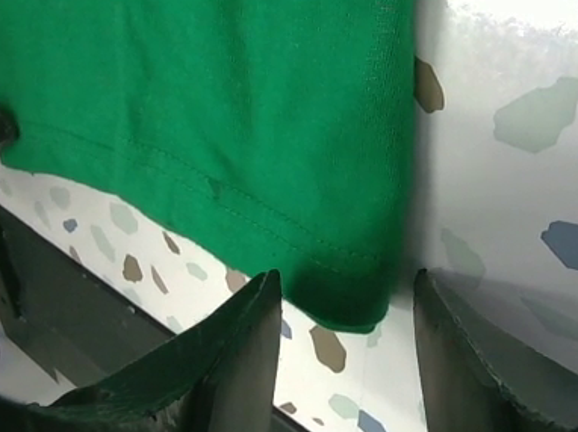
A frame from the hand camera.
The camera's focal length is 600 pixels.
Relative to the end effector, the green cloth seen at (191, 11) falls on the left.
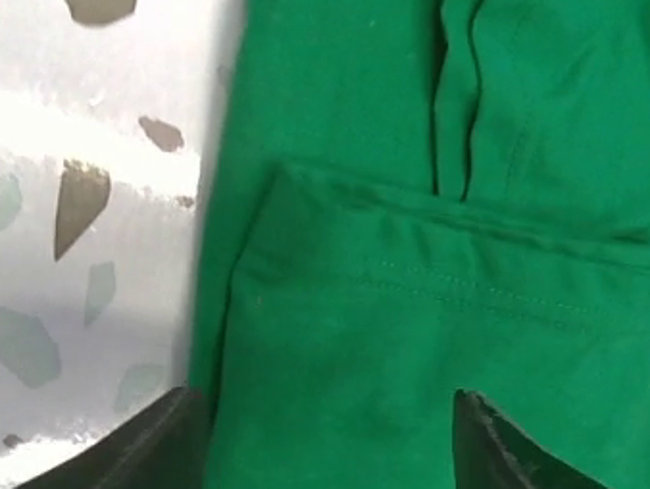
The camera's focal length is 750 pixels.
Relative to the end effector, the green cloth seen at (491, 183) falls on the right.
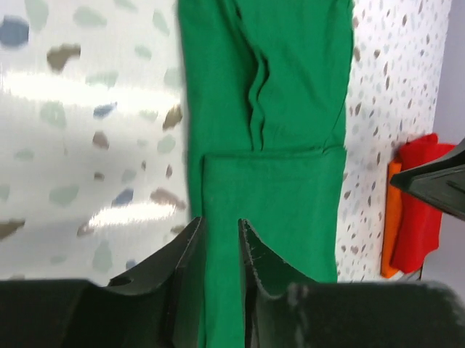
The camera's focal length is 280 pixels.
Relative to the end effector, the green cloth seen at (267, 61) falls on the right.
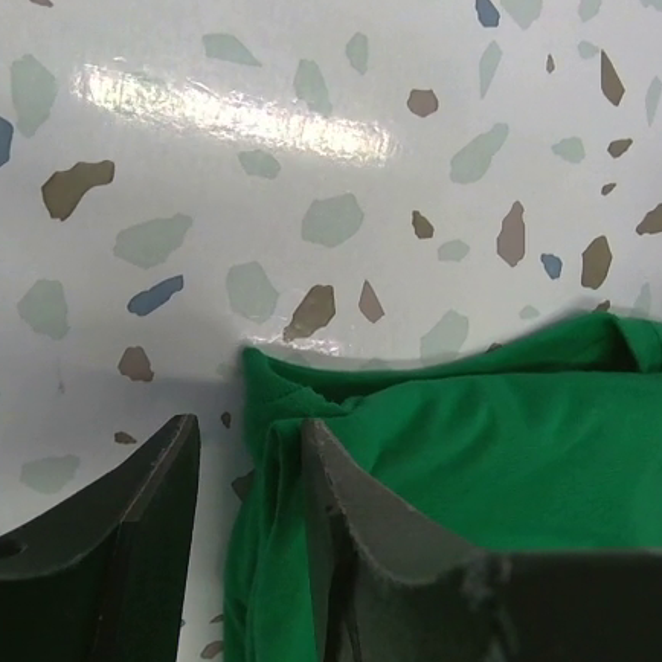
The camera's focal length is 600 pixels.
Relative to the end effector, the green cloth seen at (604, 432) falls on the right.
